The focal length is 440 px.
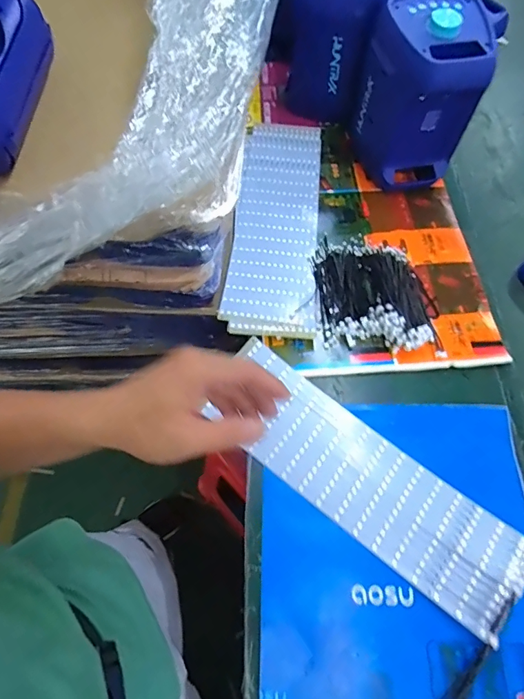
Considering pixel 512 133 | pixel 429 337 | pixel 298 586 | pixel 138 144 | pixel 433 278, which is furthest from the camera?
pixel 512 133

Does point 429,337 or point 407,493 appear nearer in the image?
point 407,493

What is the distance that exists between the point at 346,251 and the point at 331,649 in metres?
0.552

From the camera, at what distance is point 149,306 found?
690mm

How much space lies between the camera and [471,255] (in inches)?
28.88

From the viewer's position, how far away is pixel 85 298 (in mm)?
662

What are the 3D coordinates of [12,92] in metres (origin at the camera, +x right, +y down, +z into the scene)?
(-0.270, -0.279, 0.472)

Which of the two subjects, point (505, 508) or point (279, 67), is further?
point (279, 67)

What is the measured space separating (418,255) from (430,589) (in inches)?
19.49

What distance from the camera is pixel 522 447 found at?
592mm

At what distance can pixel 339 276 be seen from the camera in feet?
2.330

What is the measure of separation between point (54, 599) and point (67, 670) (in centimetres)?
5.4

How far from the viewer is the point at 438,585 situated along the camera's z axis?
1.690 feet

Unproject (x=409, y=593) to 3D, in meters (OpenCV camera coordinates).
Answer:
(0.174, 0.289, 0.515)

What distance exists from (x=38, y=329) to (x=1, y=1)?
1.459 feet

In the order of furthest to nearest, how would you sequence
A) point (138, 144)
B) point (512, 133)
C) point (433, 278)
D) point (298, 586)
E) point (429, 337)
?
point (512, 133), point (433, 278), point (429, 337), point (298, 586), point (138, 144)

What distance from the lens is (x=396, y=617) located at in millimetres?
506

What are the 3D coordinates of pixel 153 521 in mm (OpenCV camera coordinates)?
(-292, 463, 1172)

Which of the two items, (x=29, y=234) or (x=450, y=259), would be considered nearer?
(x=29, y=234)

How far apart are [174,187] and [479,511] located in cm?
53.2

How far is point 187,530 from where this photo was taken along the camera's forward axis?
1.167m

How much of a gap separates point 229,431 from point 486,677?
0.447m

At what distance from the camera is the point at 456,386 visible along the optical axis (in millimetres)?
626
